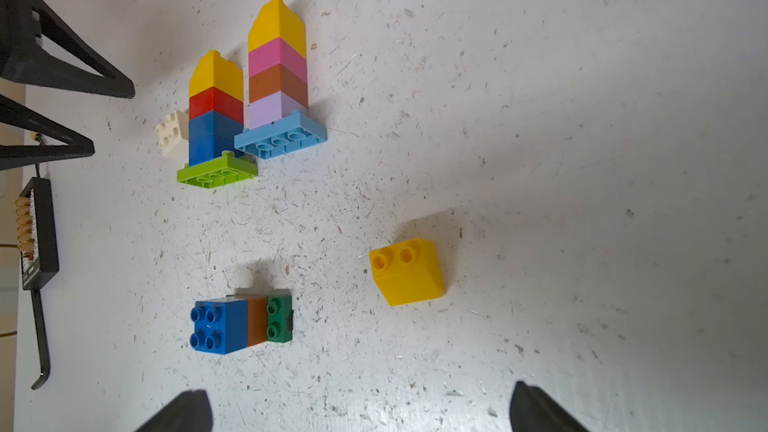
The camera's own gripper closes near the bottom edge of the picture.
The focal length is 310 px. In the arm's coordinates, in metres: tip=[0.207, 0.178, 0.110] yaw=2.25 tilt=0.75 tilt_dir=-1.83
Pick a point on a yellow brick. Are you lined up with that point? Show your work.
Yellow brick: pixel (404, 264)
Where the gripper would land if lowered vertically: (442, 343)
Error right in the picture: about -0.011 m
Error up in the picture: about 0.044 m
Picture right, in the arm's axes = (cos(yaw), sin(yaw)) = (cos(2.25), sin(2.25)) = (-0.628, 0.778)
Picture up, in the arm's axes = (-sin(yaw), cos(yaw)) = (-0.778, -0.628)
Move = error right * picture right + error up * picture up = -0.011 * (-0.628, 0.778) + 0.044 * (-0.778, -0.628) = (-0.027, -0.036) m
Goal = tip + move = (0.207, 0.178) + (-0.027, -0.036) = (0.180, 0.142) m
Length of the move = sqrt((-0.027)^2 + (-0.036)^2) = 0.045 m
Lined up (within 0.02 m)? 0.045 >= 0.02, so no
